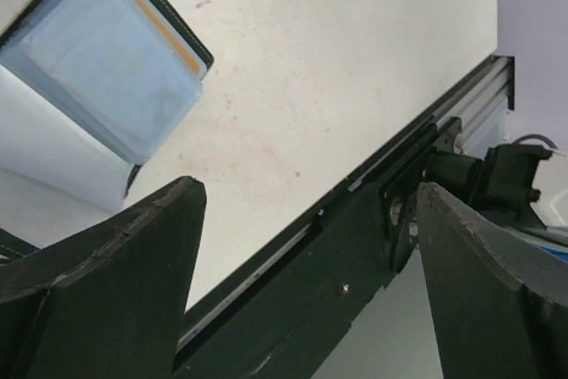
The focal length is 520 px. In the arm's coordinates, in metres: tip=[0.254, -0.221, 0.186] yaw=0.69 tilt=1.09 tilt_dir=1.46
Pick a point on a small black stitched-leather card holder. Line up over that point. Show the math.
Small black stitched-leather card holder: pixel (22, 158)
Spot straight below the gripper: (25, 119)
Offset right in the picture: about -0.003 m
Offset up in the picture: about -0.019 m
Picture right, in the arm's axes = (cos(yaw), sin(yaw)) = (cos(0.69), sin(0.69)) = (0.771, 0.637)
Picture up, in the arm's axes = (-sin(yaw), cos(yaw)) = (-0.637, 0.771)
Move = offset right * picture right + offset up * picture up = -0.003 * (0.771, 0.637) + (-0.019) * (-0.637, 0.771) = (0.010, -0.017) m
Goal = tip + move = (0.254, -0.221) + (0.010, -0.017) = (0.264, -0.238) m
Distance to move = sqrt(0.010^2 + (-0.017)^2) = 0.01972 m
Lined up before moving (within 0.02 m)? 0.01972 < 0.02, so yes
